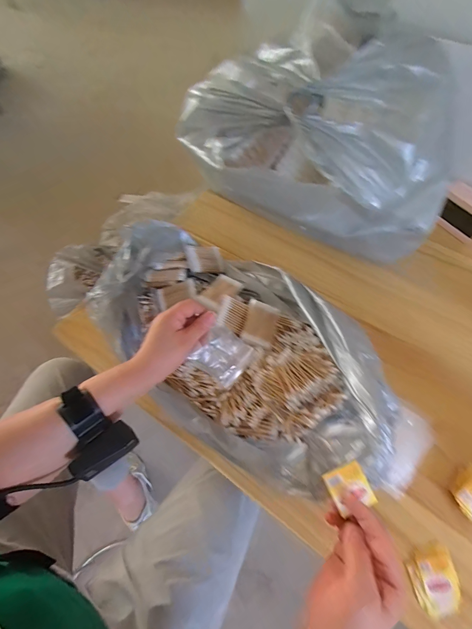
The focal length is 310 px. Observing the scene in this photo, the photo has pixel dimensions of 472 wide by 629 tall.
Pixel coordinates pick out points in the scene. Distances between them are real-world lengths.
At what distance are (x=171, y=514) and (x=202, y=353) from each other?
0.27 meters

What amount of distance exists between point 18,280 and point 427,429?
5.332 feet

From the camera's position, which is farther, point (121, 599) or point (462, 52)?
point (462, 52)

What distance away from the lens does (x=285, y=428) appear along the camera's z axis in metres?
0.48

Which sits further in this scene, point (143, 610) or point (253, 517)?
point (253, 517)

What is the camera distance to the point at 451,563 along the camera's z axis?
409mm

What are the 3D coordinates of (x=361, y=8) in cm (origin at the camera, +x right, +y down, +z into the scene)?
(22.7, -55.4, 55.7)

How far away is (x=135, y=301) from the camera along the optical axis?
0.51 m

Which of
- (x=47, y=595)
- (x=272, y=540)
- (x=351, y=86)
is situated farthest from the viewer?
(x=272, y=540)

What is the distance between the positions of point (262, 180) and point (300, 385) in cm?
30.6

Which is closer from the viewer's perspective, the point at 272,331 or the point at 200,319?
the point at 200,319

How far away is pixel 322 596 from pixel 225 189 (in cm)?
51.6

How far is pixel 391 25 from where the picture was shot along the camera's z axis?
0.49 m

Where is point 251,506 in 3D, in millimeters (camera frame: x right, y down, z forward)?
(25, 309, 495)

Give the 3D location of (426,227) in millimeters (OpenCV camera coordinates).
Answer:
(336, -154, 544)

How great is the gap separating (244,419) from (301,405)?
9.1 cm

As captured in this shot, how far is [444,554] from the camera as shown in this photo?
412mm

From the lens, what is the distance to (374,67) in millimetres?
440

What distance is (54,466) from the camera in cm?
34.0

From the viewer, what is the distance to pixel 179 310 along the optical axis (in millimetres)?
401

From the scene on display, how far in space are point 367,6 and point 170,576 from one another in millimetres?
975

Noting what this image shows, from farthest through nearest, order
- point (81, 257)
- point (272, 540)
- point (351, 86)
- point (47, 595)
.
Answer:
1. point (81, 257)
2. point (272, 540)
3. point (351, 86)
4. point (47, 595)

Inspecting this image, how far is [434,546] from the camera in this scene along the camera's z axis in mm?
417
